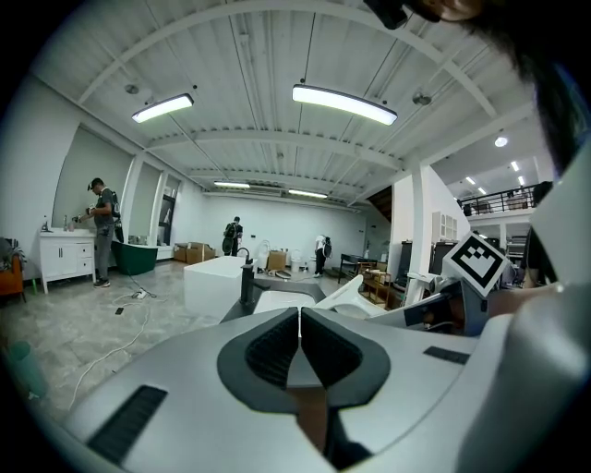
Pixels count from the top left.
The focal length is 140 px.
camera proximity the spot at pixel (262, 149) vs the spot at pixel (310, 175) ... the spot at pixel (262, 149)
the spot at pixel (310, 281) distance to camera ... 12.4 feet
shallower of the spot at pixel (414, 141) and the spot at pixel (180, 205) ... the spot at pixel (414, 141)
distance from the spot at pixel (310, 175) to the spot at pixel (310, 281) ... 9.8 feet
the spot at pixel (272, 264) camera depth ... 14.7 feet
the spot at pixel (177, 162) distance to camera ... 10.1 feet
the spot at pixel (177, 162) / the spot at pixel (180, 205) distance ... 4.5 feet
